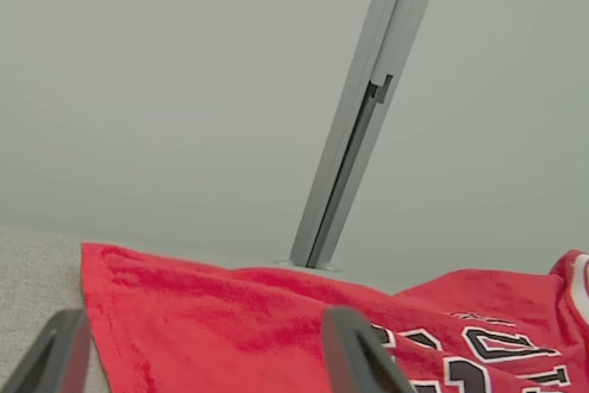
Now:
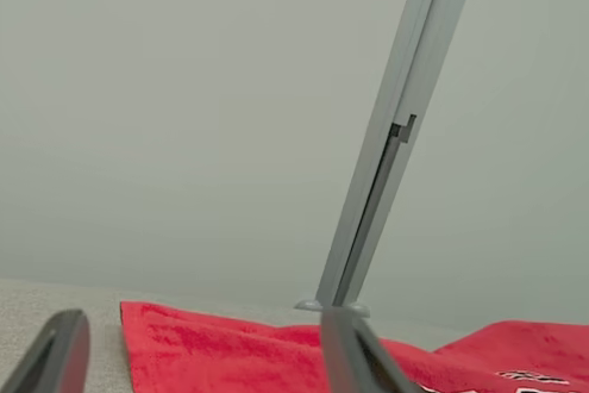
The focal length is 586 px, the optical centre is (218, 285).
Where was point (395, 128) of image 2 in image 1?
[372, 87]
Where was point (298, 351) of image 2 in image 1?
[251, 290]
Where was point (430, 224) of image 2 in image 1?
[403, 186]
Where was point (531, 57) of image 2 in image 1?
[508, 20]
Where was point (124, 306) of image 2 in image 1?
[85, 248]
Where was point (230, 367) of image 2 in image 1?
[186, 304]
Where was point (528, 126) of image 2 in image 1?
[504, 90]
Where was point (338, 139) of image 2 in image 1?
[314, 98]
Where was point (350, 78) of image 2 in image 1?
[327, 34]
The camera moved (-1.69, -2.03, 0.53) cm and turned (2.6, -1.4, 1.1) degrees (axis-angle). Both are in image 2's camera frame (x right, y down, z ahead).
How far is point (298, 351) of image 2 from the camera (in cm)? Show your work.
Match in image 1: (251, 290)
Lens distortion: small
Corrected for the turn = (251, 290) rotated by (-2.6, 1.4, -1.1) degrees = (266, 316)
Shift in y = 316 − 351 = -35 px
Pixels from centre = 316 − 285 = 31 px
Depth = (focal length × move down − pixels from centre × move ahead) ÷ shift = (586 × (-2.03) − 31 × 0.53) ÷ (-35) = (-1189.58 − 16.43) ÷ (-35) = -1206.01 ÷ (-35) = 34.5 cm
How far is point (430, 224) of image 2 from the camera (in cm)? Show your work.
Match in image 1: (403, 186)
Lens distortion: small
Corrected for the turn = (403, 186) rotated by (-2.6, 1.4, -1.1) degrees = (416, 209)
Shift in y = 209 − 224 = -15 px
Pixels from centre = 209 − 285 = -76 px
Depth = (focal length × move down − pixels from centre × move ahead) ÷ shift = (586 × (-2.03) − (-76) × 0.53) ÷ (-15) = (-1189.58 − (-40.28)) ÷ (-15) = -1149.3 ÷ (-15) = 76.6 cm
